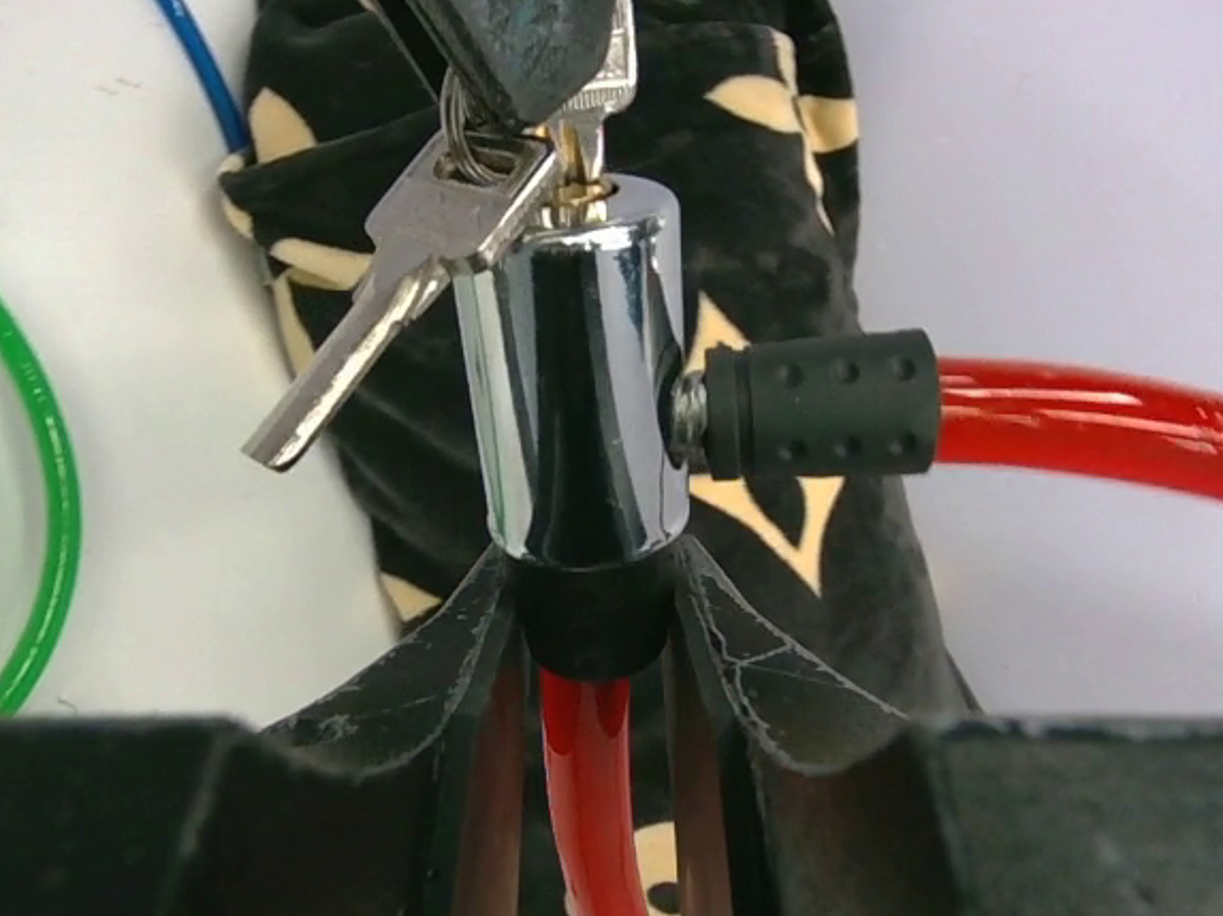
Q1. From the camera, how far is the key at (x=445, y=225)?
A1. roughly 9.8 centimetres

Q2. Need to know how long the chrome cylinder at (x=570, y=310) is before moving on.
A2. roughly 4.3 centimetres

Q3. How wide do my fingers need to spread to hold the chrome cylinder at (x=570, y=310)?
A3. roughly 2.5 centimetres

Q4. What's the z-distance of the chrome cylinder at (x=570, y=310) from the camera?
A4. roughly 10.0 centimetres

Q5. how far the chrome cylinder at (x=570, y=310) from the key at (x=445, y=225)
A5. roughly 1.6 centimetres

